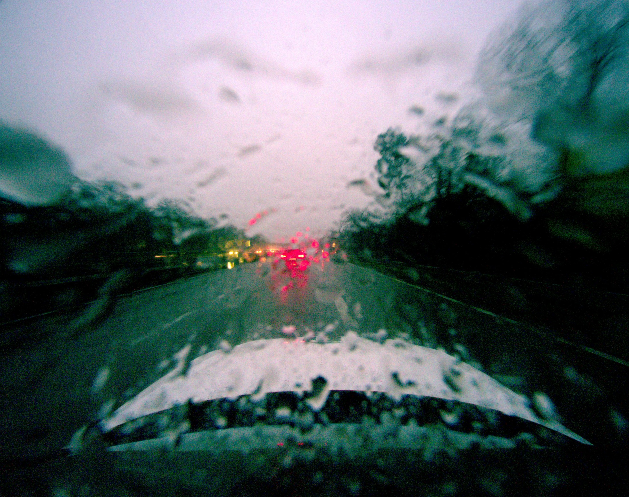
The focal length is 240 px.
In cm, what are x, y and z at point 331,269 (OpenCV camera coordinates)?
(274, 485, 5048)

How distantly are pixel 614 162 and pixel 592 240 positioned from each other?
1.71m

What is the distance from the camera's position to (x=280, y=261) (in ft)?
52.3

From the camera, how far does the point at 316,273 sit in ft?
53.2

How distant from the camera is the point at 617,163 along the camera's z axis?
5.08 m

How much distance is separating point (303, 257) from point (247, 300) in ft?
29.7

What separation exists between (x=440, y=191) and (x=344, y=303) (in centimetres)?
2450

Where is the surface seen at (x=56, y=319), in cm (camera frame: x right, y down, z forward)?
(-582, 159, 521)

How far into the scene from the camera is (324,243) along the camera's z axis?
50.7 meters

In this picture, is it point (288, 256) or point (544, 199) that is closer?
point (544, 199)

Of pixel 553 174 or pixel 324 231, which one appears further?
pixel 324 231

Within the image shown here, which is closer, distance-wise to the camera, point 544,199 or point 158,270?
point 544,199

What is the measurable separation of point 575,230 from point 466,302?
2802 millimetres

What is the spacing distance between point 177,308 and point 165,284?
5451mm

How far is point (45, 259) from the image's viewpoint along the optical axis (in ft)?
25.1

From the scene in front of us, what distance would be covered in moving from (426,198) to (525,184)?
20599mm

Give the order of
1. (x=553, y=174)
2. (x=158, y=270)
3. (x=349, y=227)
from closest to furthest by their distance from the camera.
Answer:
(x=553, y=174) < (x=158, y=270) < (x=349, y=227)

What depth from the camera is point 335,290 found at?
884 centimetres

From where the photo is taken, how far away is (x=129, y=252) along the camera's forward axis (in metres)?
11.2

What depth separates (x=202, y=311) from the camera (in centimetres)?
598

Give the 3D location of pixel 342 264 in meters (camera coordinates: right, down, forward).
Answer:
(5.11, 3.62, 50.32)

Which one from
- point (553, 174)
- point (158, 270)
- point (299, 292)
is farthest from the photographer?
point (158, 270)

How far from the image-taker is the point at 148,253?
12.5m
